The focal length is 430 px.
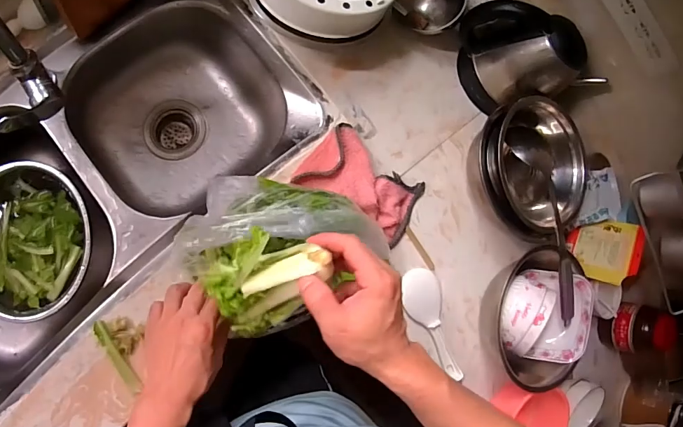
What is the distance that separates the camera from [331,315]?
0.331m

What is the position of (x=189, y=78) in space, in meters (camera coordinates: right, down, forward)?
(-0.265, -0.250, 0.714)

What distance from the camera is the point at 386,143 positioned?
644mm

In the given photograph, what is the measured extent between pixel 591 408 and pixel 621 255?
0.286 m

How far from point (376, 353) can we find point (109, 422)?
1.300 ft

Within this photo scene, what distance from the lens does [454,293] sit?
65.4 cm

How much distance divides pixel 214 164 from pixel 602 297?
0.755 m

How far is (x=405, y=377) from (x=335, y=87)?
1.491 feet

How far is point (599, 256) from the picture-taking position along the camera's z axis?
657mm

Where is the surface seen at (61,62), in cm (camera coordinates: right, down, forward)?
(-41.8, -25.3, 53.2)

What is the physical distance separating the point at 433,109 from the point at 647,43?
37.5 cm

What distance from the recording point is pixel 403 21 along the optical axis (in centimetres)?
69.1

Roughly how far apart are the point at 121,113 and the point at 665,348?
1.097 m

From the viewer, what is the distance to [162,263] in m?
0.518

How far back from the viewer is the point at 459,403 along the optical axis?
342 millimetres

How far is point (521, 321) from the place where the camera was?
565 millimetres

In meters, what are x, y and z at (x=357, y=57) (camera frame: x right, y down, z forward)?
(0.028, -0.257, 0.677)

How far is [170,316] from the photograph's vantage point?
414 mm
